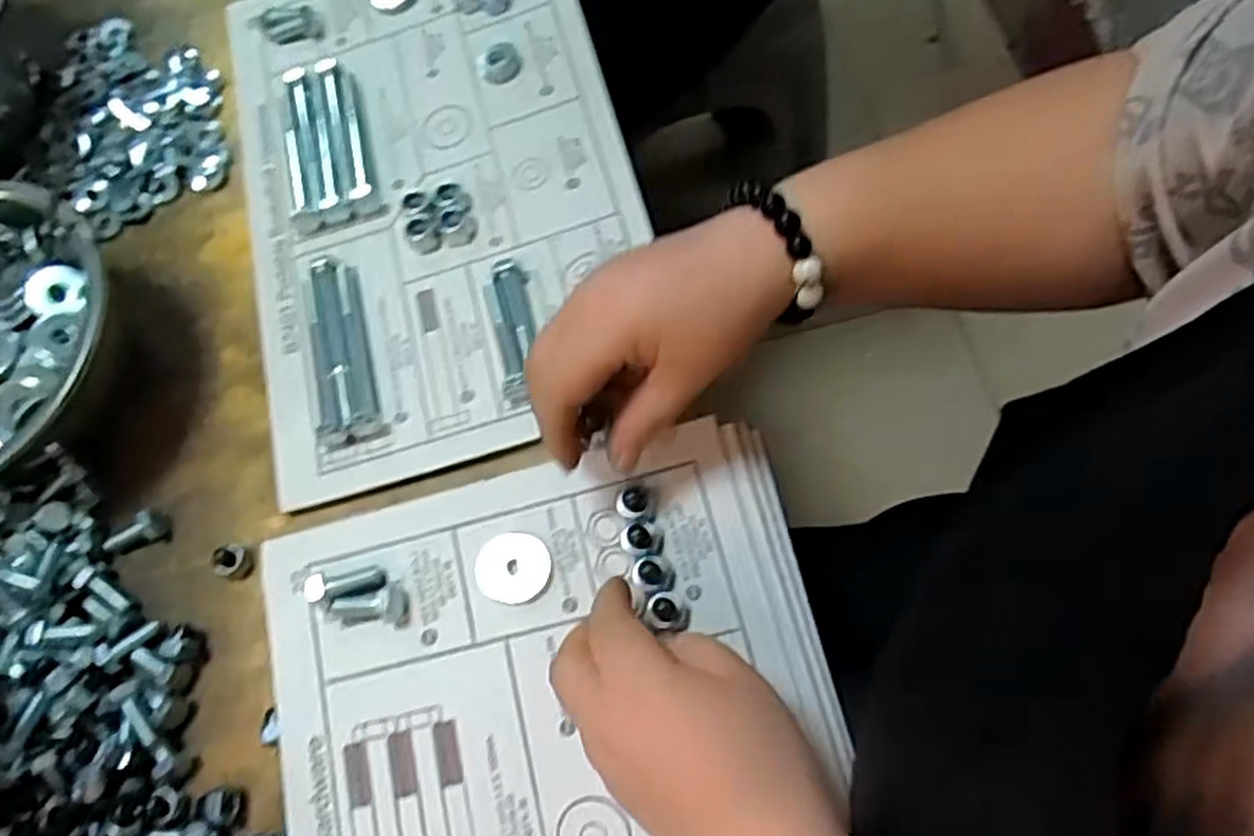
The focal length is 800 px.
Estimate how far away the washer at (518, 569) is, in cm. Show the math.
Edge pixels: (473, 569), (552, 569)
Actual span ≈ 3.5 cm
Apparent span = 552 - 473 = 79 px
Distance = focal length · actual span / apparent span = 800 · 3.5 / 79 = 35.4 cm
